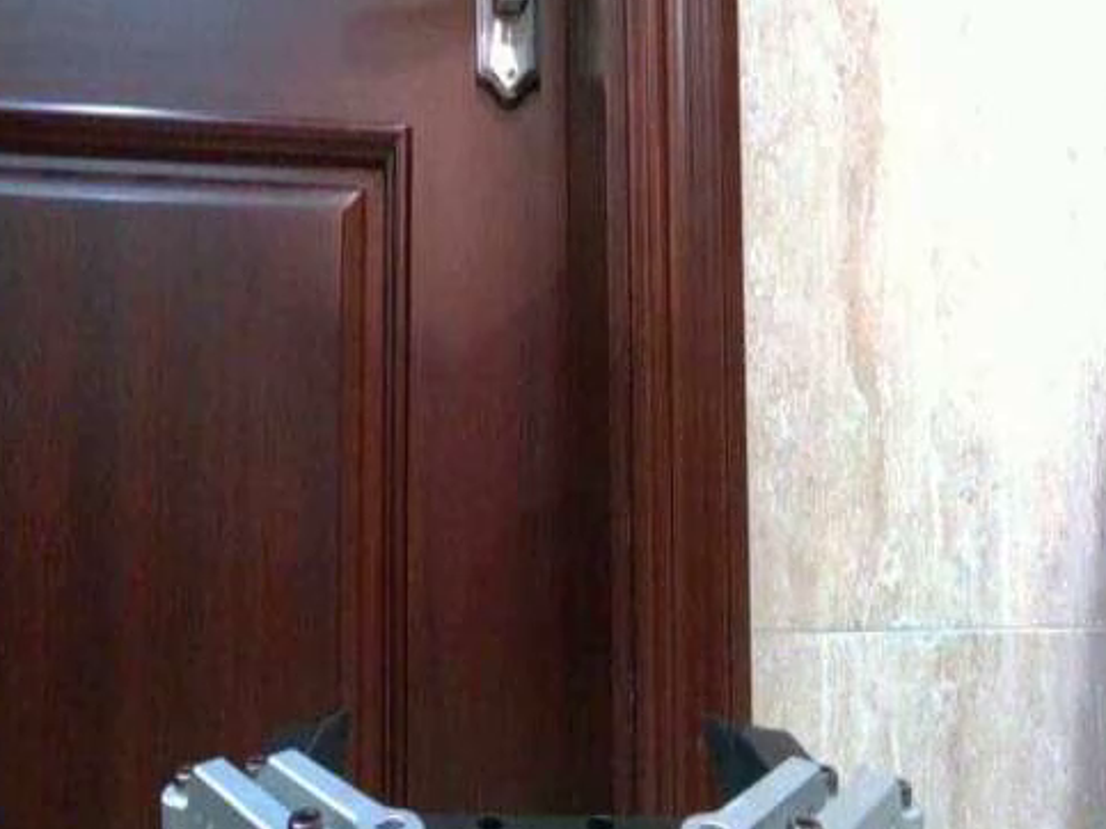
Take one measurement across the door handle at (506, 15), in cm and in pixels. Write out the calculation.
Real size ~ 4.1 cm
Edge pixels: (476, 16), (533, 15)
Size in the image = sqrt((533 - 476)**2 + (16 - 15)**2) = 57 px
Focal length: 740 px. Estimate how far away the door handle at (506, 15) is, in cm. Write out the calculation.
Distance from the camera = focal length * real size / size in the image = 740 * 4.1 / 57 = 53.2 cm
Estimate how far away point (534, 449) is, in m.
0.526
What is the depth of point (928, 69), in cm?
47.5
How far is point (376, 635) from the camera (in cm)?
50.8
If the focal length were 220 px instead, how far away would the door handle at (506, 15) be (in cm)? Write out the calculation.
Distance from the camera = focal length * real size / size in the image = 220 * 4.1 / 57 = 15.8 cm
